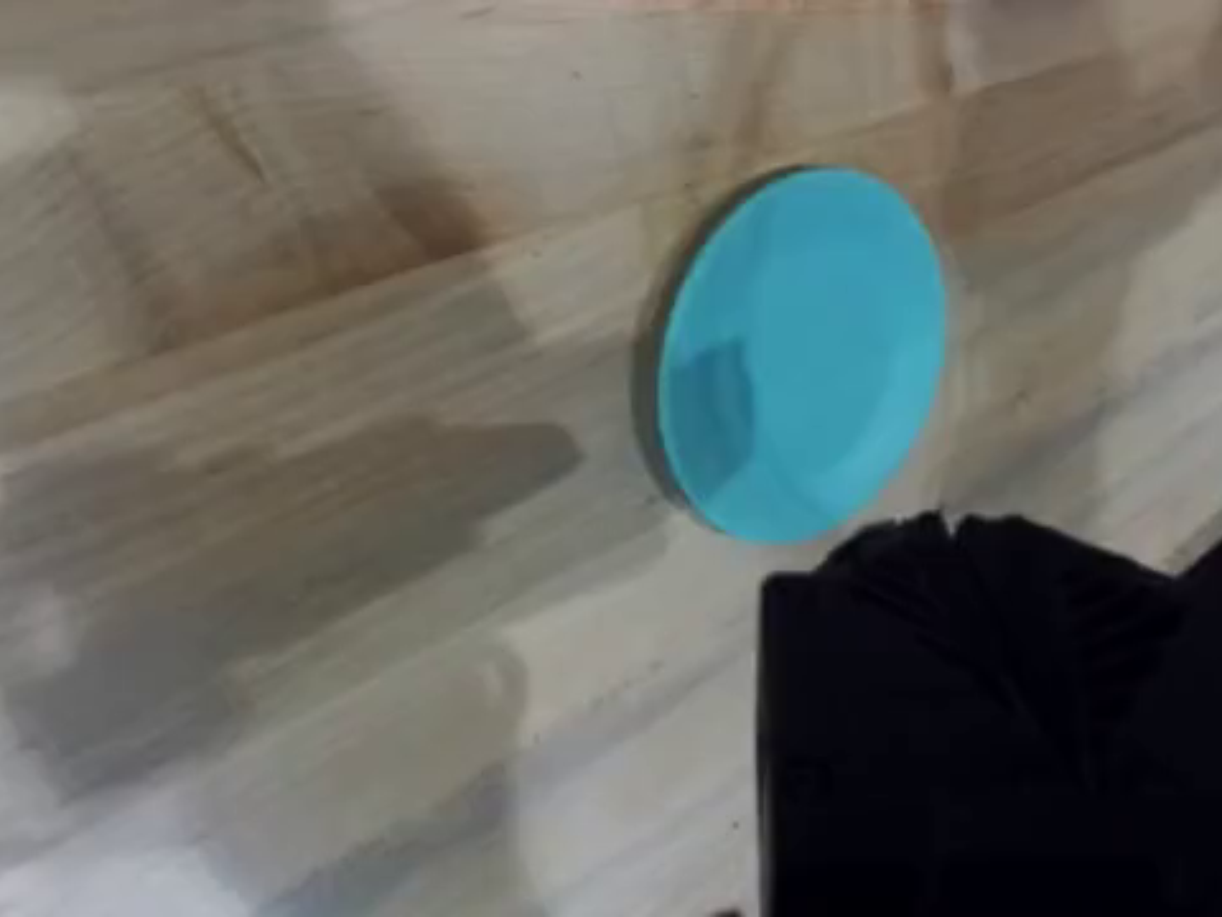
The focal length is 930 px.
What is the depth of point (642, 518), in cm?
27.0
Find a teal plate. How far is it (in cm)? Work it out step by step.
Location: (800, 355)
Opposite edges: (695, 517), (892, 189)
Size in pixels = √((892 - 695)² + (517 - 189)²) = 383 px
Actual size ≈ 11.5 cm
Depth = focal length · actual size / size in pixels = 930 · 11.5 / 383 = 27.9 cm
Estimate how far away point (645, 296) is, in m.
0.248
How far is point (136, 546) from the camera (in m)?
0.190
